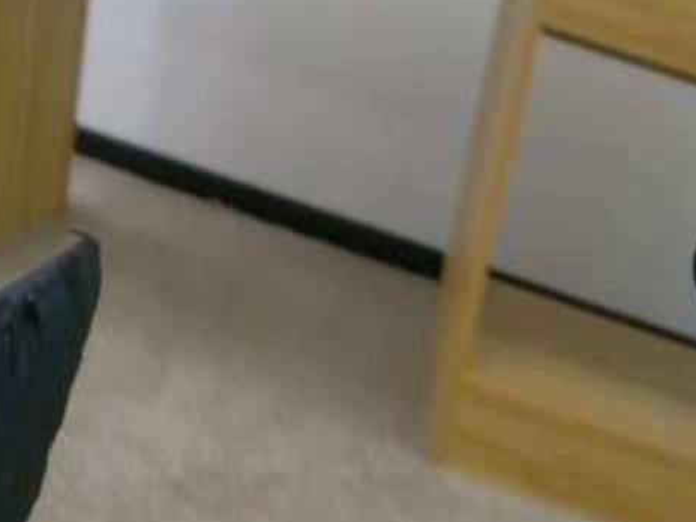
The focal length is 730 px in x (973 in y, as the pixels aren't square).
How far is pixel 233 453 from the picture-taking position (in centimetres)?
77.6

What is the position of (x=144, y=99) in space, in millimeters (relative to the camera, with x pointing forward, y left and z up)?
(1533, 424, 253)

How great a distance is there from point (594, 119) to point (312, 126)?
0.564 m

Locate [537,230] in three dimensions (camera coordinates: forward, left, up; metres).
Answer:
(1.495, -0.389, 0.047)

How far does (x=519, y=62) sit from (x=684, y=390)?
470 mm

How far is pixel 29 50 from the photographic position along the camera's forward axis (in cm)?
106.8

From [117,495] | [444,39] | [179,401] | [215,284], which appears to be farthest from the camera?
[444,39]

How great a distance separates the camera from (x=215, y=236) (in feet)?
4.479

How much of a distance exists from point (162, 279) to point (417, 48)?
0.652 meters

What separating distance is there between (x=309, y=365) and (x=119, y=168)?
735 millimetres

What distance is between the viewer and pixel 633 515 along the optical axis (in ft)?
2.811

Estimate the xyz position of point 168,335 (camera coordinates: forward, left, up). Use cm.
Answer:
(96.4, 23.5, -7.3)

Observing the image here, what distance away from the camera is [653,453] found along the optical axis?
84.3 cm

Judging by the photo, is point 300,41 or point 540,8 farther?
point 300,41

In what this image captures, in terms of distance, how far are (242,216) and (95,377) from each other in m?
0.702

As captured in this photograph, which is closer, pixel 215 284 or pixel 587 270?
pixel 215 284

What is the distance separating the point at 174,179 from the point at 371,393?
0.726 m

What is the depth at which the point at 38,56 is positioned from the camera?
43.25 inches

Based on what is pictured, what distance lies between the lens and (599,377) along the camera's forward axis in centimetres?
96.9

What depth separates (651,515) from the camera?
85.5 cm

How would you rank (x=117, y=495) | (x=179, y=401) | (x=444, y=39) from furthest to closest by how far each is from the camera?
(x=444, y=39) → (x=179, y=401) → (x=117, y=495)

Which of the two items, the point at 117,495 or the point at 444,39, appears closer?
the point at 117,495

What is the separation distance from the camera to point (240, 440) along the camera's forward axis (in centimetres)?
80.3
